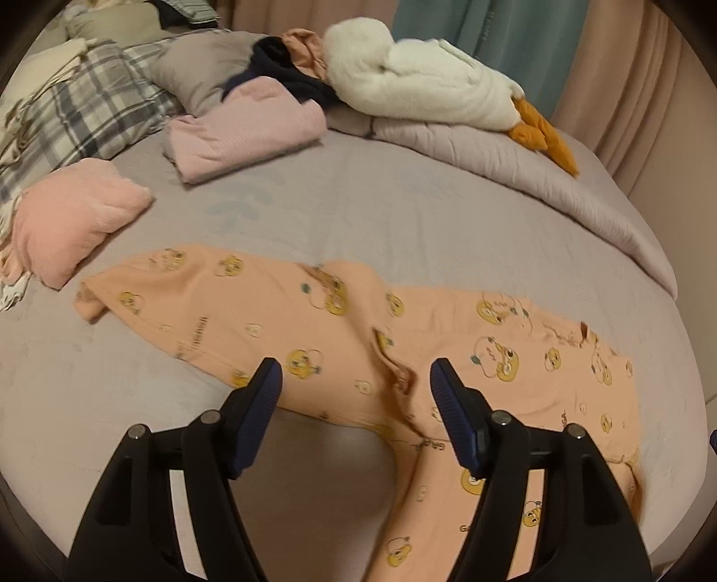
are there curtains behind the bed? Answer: Yes, there are curtains behind the bed.
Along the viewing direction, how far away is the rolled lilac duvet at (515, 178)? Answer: 0.452m
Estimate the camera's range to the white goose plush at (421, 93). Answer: 0.389m
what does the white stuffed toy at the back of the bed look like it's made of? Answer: soft plush fabric
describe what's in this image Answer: Two black gripper arms reach over a bed where an orange printed garment is spread out, with pillows, folded fabric and a white plush toy around the back and left.
